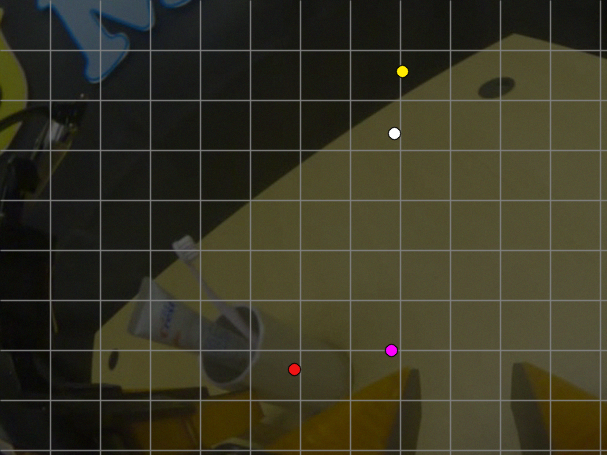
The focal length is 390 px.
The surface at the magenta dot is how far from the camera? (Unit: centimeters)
Around 34.0 centimeters.
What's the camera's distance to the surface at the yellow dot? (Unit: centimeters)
Maybe 56.4 centimeters.
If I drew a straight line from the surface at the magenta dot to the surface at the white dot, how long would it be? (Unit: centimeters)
roughly 38.3 centimeters
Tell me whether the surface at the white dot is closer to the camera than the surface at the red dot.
No
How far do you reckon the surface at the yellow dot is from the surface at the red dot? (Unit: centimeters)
Estimated: 52.7 centimeters.
